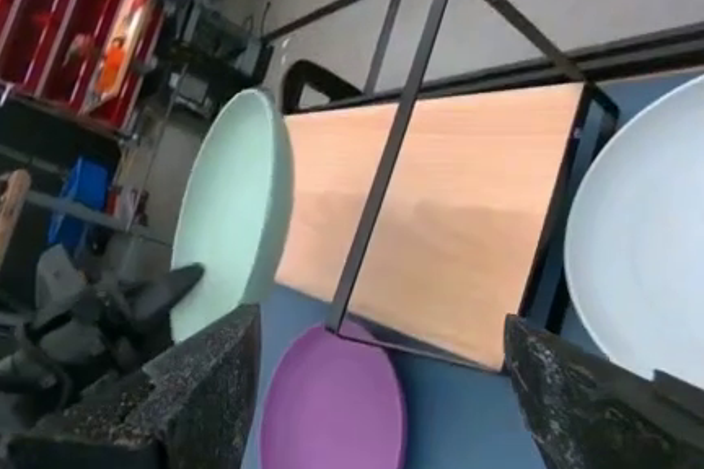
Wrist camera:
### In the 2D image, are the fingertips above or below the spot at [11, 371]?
Above.

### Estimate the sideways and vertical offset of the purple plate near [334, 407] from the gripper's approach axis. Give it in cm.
Left by 0.3 centimeters, then down by 26.5 centimeters.

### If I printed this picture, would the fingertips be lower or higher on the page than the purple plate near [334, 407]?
Higher.

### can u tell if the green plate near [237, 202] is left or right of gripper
Left.

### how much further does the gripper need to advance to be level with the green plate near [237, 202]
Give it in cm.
32.6 centimeters.

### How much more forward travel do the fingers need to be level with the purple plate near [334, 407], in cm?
30.3 centimeters.

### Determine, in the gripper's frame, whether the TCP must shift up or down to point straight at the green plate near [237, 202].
Down.

